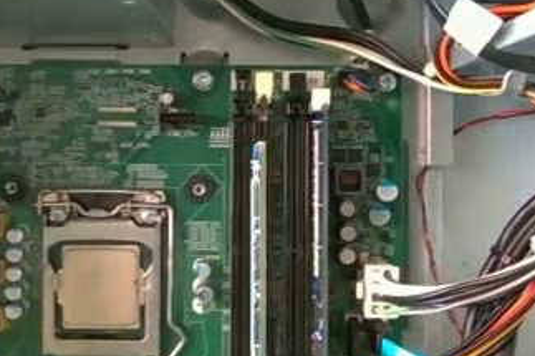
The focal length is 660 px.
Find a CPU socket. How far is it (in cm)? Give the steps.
Pixel: (108, 239)
Edges: (43, 282), (164, 282)
Apparent size = 164 - 43 = 121 px
Physical size ≈ 4.7 cm
Distance from the camera = focal length × physical size / apparent size = 660 × 4.7 / 121 = 25.6 cm
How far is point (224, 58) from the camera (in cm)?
27.2
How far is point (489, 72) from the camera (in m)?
0.24
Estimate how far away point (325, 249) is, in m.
0.23
